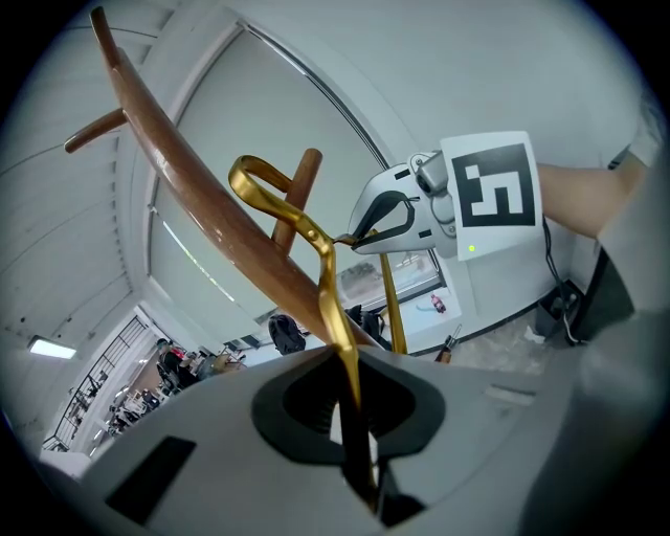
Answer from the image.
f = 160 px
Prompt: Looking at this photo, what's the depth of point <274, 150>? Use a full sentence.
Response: The picture puts point <274, 150> at a depth of 0.67 meters.

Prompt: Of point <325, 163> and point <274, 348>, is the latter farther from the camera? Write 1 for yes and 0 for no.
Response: 1

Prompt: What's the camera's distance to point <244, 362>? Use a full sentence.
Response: Point <244, 362> has a depth from the camera of 2.19 meters.

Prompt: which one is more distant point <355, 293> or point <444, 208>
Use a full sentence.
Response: Checking point <355, 293> against point <444, 208>, the farther from the camera turns out to be point <355, 293>.

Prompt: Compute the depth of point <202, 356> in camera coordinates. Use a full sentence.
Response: Seen from the camera, point <202, 356> lies at a depth of 2.24 meters.

